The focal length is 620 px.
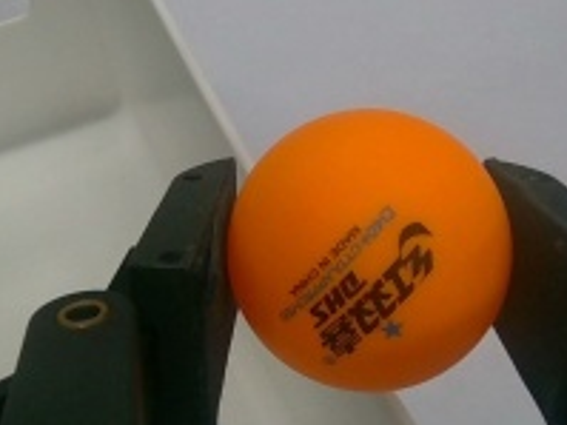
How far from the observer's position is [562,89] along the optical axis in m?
0.30

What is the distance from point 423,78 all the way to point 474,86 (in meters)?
0.03

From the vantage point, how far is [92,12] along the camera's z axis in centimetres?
22.5

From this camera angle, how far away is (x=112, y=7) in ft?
0.71

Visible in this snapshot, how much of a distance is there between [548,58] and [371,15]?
3.62 inches

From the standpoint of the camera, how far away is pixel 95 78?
0.817ft

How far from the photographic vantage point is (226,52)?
295 mm

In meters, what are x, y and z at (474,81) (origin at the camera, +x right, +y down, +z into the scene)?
(0.093, -0.064, 0.297)

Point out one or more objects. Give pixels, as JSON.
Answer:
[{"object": "orange ping-pong ball", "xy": [368, 249]}]

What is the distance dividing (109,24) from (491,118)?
17.5 centimetres

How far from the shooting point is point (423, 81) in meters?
0.29

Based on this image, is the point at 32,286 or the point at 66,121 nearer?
the point at 32,286

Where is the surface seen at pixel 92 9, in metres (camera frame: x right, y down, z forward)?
(-0.069, -0.073, 0.223)

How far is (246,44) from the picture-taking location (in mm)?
298

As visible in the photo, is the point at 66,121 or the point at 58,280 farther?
the point at 66,121

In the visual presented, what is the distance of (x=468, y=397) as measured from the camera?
225mm

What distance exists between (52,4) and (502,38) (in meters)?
0.22
